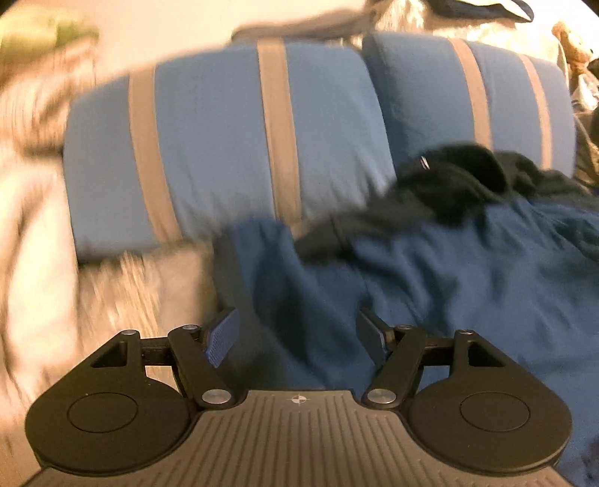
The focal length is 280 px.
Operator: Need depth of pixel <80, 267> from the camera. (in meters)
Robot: 0.438 m.
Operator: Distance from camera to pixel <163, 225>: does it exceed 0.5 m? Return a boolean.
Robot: False
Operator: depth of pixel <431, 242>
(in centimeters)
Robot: 34.7 cm.
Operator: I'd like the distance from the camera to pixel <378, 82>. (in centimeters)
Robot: 39.8 cm.
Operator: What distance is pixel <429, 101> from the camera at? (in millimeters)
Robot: 393 mm.
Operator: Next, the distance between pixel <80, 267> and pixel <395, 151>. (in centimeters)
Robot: 64.3 cm.
